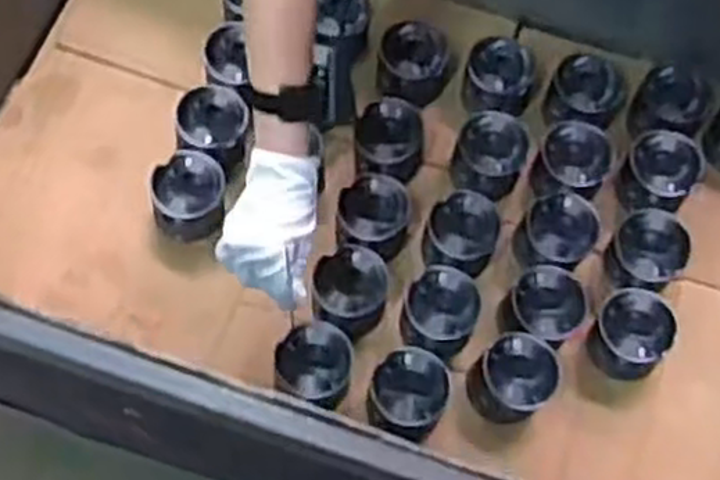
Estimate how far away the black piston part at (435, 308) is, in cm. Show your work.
Edges: (459, 270), (422, 349)
Real size ~ 10.2 cm
Size in pixels = sqrt((459 - 422)**2 + (349 - 270)**2) = 87 px
Focal length ~ 1030 px
Distance from the camera = focal length * real size / size in pixels = 1030 * 10.2 / 87 = 120.8 cm
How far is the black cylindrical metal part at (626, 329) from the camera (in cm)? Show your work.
Edges: (632, 288), (632, 382)
Real size ~ 11.0 cm
Size in pixels = 382 - 288 = 94 px
Distance from the camera = focal length * real size / size in pixels = 1030 * 11.0 / 94 = 120.5 cm
